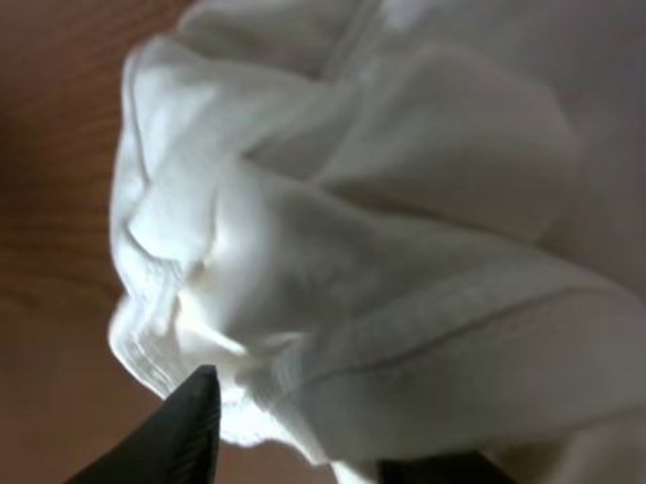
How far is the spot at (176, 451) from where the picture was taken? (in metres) 0.062 metres
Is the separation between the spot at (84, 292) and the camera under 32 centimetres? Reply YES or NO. YES
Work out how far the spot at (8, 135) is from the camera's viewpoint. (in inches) 8.7 inches
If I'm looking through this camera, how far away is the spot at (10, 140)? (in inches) 8.7 inches
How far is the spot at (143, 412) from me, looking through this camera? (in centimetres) 21.8 centimetres
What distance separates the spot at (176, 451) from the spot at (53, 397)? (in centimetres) 25.1 centimetres
